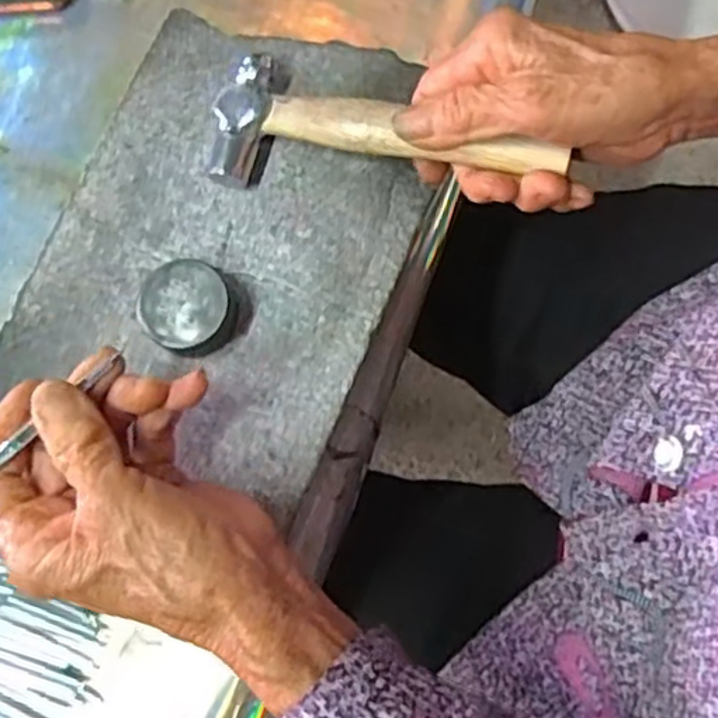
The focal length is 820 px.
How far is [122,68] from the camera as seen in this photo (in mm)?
452

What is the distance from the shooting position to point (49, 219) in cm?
43.2

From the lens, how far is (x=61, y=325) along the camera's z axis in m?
0.359

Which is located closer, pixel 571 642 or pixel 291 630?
pixel 291 630

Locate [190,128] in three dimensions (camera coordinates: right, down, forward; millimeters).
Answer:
(-78, -107, 374)

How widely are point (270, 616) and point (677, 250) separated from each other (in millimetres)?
344

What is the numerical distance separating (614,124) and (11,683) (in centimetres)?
35.7

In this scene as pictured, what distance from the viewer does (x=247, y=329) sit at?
35.3cm

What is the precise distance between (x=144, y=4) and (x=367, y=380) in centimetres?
25.5

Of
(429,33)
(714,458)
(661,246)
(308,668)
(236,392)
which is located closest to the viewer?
(308,668)

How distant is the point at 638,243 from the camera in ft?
1.606

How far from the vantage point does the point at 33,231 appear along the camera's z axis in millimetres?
430

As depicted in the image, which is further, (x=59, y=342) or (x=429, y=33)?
(x=429, y=33)

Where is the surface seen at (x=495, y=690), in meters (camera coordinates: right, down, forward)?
(0.066, 0.159, 0.407)

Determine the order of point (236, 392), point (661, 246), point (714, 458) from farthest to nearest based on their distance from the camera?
point (661, 246), point (236, 392), point (714, 458)

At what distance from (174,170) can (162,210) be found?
0.020m

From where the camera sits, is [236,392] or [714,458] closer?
[714,458]

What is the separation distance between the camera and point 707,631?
27.0 centimetres

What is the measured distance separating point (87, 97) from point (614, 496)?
34.3 centimetres

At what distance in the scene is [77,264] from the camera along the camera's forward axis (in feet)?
1.189

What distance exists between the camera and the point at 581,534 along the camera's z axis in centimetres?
32.2

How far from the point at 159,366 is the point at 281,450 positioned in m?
0.065

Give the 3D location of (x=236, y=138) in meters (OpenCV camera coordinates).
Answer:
(-0.053, -0.096, 0.351)
